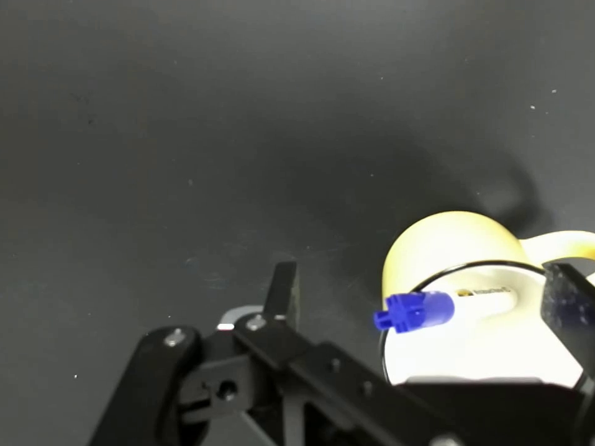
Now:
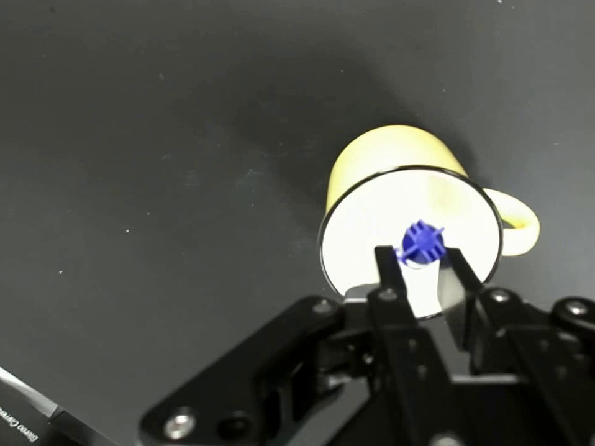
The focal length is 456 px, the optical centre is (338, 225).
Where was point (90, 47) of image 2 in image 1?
[122, 155]
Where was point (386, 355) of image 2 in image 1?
on the gripper
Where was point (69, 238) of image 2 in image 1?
[87, 341]
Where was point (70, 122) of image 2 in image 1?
[97, 226]
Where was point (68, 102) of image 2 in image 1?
[96, 207]
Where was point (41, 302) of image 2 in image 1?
[52, 408]
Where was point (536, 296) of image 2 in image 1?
out of view
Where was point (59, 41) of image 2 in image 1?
[93, 150]
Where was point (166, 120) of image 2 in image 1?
[192, 224]
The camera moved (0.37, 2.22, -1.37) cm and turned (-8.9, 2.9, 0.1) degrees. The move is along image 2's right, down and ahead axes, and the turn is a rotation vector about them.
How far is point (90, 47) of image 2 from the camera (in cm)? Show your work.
Same point in image 1: (122, 155)
Lens distortion: small
Corrected for the turn = (122, 155) rotated by (8.9, -2.9, -0.1) degrees = (84, 78)
Parallax in y = 78 − 47 = 31 px
Pixels from centre = 78 − 225 = -147 px
Depth = (focal length × move down − pixels from centre × move ahead) ÷ parallax = (456 × 2.22 − (-147) × (-1.37)) ÷ 31 = (1012.32 − 201.39) ÷ 31 = 810.93 ÷ 31 = 26.2 cm
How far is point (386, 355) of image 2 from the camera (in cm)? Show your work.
Same point in image 1: it moves with the camera, so can't triangulate
Depth ≈ 9.4 cm
